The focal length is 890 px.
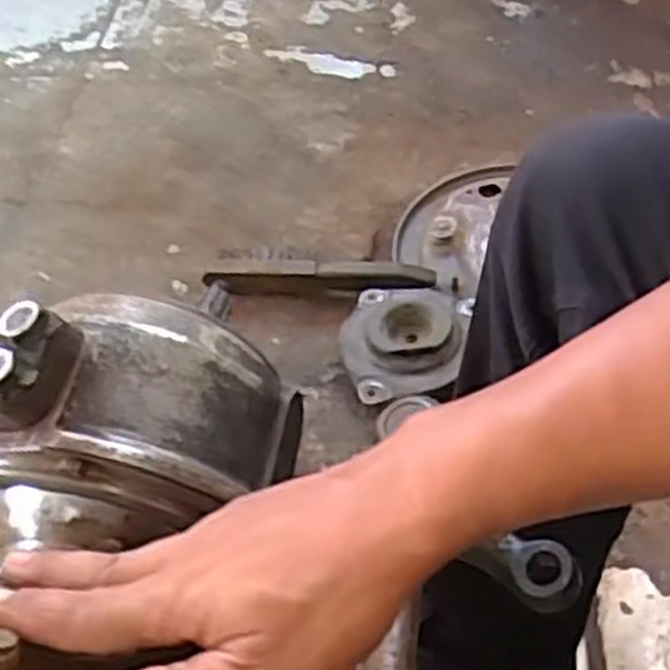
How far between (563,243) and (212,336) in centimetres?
18.3

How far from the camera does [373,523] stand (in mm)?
310

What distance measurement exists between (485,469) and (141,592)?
0.416 feet

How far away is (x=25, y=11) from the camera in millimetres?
1318

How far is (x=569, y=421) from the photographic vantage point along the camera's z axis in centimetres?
31.0

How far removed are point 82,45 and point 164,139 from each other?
25.2 cm

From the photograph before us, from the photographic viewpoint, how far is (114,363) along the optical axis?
44.3 centimetres

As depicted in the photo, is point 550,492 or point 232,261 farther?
point 232,261

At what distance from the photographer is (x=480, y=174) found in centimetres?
105.3

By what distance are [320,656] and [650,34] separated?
1.178 m

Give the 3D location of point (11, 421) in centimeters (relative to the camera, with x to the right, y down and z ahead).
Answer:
(-13.5, 3.4, 41.5)

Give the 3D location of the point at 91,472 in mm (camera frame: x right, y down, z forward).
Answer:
(-101, 56, 413)

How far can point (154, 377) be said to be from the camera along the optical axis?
0.446 meters

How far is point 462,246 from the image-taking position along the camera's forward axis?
0.960 metres

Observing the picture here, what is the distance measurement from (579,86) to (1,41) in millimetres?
807

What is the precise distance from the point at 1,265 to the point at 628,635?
71.4 centimetres

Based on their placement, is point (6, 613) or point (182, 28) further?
point (182, 28)

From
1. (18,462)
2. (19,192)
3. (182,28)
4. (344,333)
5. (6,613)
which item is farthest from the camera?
(182,28)

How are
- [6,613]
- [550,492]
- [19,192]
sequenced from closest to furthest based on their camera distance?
[550,492], [6,613], [19,192]

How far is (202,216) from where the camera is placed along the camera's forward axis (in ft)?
3.397

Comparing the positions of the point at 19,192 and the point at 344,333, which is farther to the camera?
the point at 19,192

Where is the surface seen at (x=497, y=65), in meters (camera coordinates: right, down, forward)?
(0.230, -0.384, 1.221)

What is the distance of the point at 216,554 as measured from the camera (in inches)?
13.00
